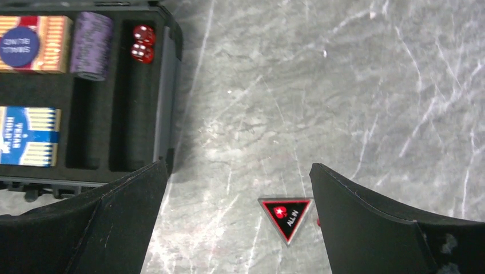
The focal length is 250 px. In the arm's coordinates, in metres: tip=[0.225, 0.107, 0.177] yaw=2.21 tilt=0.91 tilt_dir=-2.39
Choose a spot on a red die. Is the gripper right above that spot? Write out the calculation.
Red die: at (143, 33)
Going straight down, the gripper lands at: (261, 154)
Error right in the picture ≈ -0.132 m
Error up in the picture ≈ 0.141 m
Picture right, in the arm's axes = (cos(yaw), sin(yaw)) = (cos(2.21), sin(2.21)) = (-0.597, 0.803)
Picture up, in the arm's axes = (-sin(yaw), cos(yaw)) = (-0.803, -0.597)
Move = error right × picture right + error up × picture up = -0.132 × (-0.597, 0.803) + 0.141 × (-0.803, -0.597) = (-0.034, -0.190) m
New position = tip + move = (0.225, 0.107) + (-0.034, -0.190) = (0.191, -0.083) m
Distance to move = √((-0.034)² + (-0.190)²) = 0.193 m
Lined up (within 0.02 m)? 0.193 ≥ 0.02, so no
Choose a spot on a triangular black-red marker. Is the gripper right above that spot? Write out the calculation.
Triangular black-red marker: at (287, 210)
Going straight down, the gripper lands at: (261, 154)
Error right in the picture ≈ 0.033 m
Error up in the picture ≈ -0.069 m
Picture right, in the arm's axes = (cos(yaw), sin(yaw)) = (cos(2.21), sin(2.21)) = (-0.597, 0.803)
Picture up, in the arm's axes = (-sin(yaw), cos(yaw)) = (-0.803, -0.597)
Move = error right × picture right + error up × picture up = 0.033 × (-0.597, 0.803) + (-0.069) × (-0.803, -0.597) = (0.036, 0.068) m
New position = tip + move = (0.225, 0.107) + (0.036, 0.068) = (0.261, 0.175) m
Distance to move = √(0.036² + 0.068²) = 0.077 m
Lined up (within 0.02 m)? 0.077 ≥ 0.02, so no
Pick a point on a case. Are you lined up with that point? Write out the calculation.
Case: at (115, 132)
Going straight down, the gripper lands at: (261, 154)
Error right in the picture ≈ -0.160 m
Error up in the picture ≈ 0.026 m
Picture right, in the arm's axes = (cos(yaw), sin(yaw)) = (cos(2.21), sin(2.21)) = (-0.597, 0.803)
Picture up, in the arm's axes = (-sin(yaw), cos(yaw)) = (-0.803, -0.597)
Move = error right × picture right + error up × picture up = -0.160 × (-0.597, 0.803) + 0.026 × (-0.803, -0.597) = (0.075, -0.144) m
New position = tip + move = (0.225, 0.107) + (0.075, -0.144) = (0.300, -0.037) m
Distance to move = √(0.075² + (-0.144)²) = 0.162 m
Lined up (within 0.02 m)? 0.162 ≥ 0.02, so no
